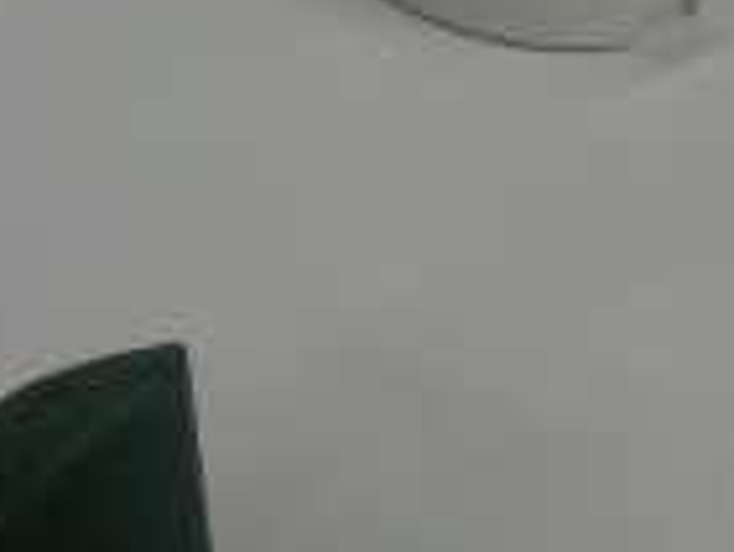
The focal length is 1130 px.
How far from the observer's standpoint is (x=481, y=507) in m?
0.174

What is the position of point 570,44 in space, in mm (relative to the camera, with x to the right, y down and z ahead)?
(47, -54, 259)

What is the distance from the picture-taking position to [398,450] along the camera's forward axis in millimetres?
181

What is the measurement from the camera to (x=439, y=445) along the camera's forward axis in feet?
0.597

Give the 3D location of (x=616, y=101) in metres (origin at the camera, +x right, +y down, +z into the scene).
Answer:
(0.057, -0.040, 0.252)

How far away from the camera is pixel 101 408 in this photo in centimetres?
8.2

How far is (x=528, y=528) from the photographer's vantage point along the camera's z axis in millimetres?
171

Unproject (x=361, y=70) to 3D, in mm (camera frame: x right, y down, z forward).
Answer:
(0, -44, 252)

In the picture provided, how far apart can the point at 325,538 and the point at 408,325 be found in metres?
0.045

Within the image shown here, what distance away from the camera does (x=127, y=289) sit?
203 millimetres

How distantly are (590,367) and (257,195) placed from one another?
7.0 cm

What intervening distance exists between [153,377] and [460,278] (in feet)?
0.419

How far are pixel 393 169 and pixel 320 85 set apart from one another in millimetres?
29

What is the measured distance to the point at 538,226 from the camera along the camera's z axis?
0.220 m

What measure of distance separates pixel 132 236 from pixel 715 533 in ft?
0.368

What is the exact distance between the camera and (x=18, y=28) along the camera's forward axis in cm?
25.3

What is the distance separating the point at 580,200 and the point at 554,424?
0.059 meters

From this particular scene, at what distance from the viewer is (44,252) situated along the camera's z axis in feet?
0.683
